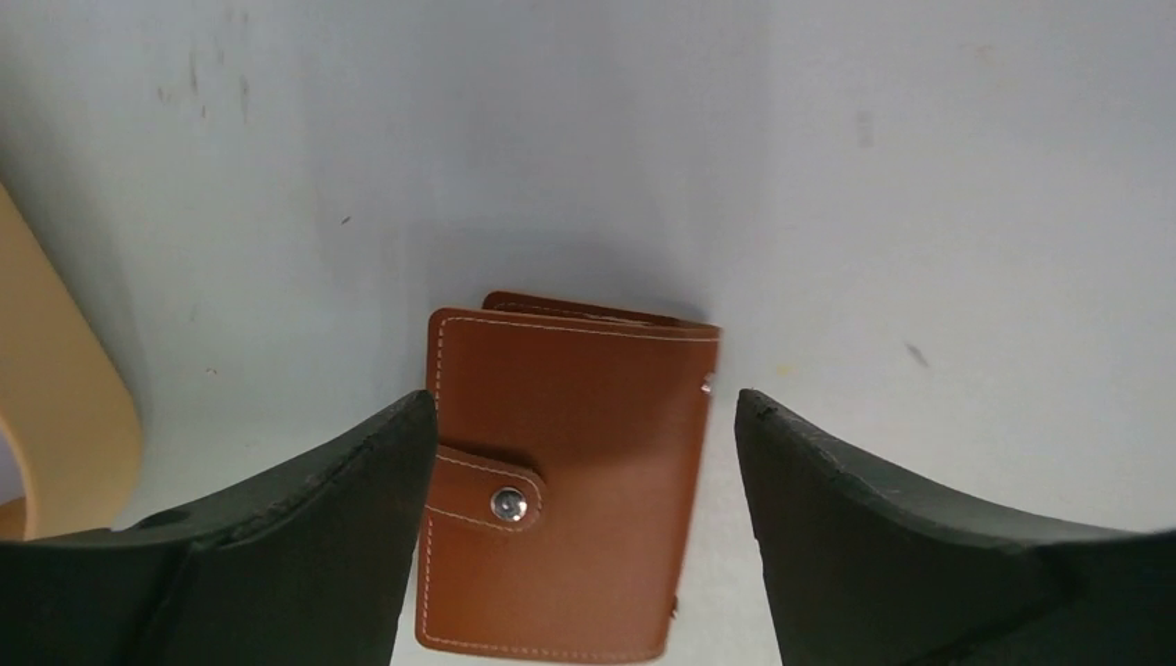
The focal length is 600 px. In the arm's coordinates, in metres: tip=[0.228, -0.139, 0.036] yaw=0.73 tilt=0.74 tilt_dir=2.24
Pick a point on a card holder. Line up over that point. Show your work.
Card holder: at (569, 382)
Where the gripper would land: (582, 391)
Error right in the picture ≈ -0.003 m
Error up in the picture ≈ 0.003 m
Picture right, in the arm's axes = (cos(yaw), sin(yaw)) = (cos(0.73), sin(0.73)) = (0.745, 0.667)
Picture up, in the arm's axes = (-sin(yaw), cos(yaw)) = (-0.667, 0.745)
Move = error right × picture right + error up × picture up = -0.003 × (0.745, 0.667) + 0.003 × (-0.667, 0.745) = (-0.004, 0.000) m
Target = tip + move = (0.228, -0.139) + (-0.004, 0.000) = (0.224, -0.139) m
Length of the move = √((-0.004)² + 0.000²) = 0.004 m
Lined up to begin with (within 0.02 m)? 0.004 < 0.02, so yes
